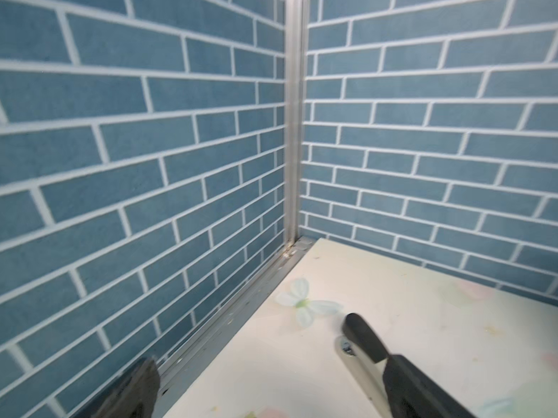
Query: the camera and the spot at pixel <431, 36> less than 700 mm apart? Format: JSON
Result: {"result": true}
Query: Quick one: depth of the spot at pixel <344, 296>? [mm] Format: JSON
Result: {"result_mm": 439}
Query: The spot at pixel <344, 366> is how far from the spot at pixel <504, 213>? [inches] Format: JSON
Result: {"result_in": 14.8}
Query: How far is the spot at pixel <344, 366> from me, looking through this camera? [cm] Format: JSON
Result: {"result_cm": 31.7}
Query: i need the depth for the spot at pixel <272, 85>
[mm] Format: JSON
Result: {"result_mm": 479}
